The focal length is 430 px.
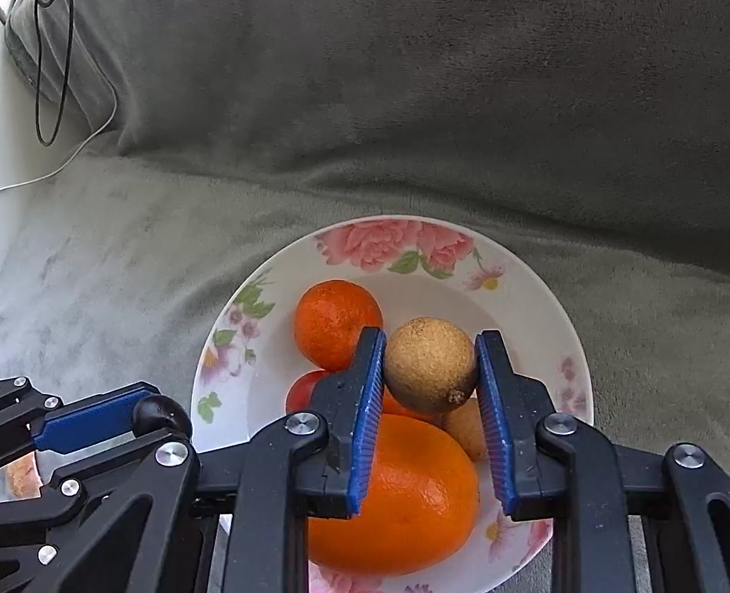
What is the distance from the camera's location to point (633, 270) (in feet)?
0.589

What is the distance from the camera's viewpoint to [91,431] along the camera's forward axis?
0.465ft

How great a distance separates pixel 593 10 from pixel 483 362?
114mm

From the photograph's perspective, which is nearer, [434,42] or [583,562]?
[583,562]

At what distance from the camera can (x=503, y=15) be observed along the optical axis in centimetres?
12.0

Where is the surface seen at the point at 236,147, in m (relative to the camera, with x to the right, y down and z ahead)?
(-0.104, -0.114, 0.317)

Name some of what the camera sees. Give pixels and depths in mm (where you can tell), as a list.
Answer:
- tomato [302,391]
- rounded back cushion [528,36]: 123 mm

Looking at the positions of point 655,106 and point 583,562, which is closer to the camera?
point 583,562

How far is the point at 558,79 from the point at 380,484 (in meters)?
0.154

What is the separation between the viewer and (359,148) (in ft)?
0.790

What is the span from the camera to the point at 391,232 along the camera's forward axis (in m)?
0.199

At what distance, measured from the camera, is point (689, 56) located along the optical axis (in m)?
0.093

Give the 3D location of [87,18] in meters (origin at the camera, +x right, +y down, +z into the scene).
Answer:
(-0.217, -0.190, 0.222)

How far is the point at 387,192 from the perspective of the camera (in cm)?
25.3

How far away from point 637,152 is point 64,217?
487mm

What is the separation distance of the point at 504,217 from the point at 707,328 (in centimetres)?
12.2

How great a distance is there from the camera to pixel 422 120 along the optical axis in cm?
19.4
